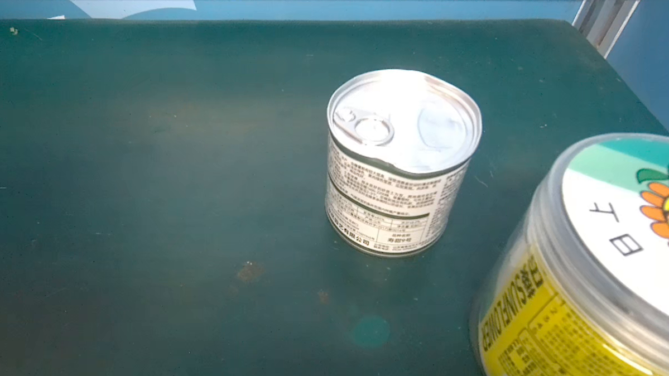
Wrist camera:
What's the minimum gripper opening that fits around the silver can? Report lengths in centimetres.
6.9
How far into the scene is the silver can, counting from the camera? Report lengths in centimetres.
19.3
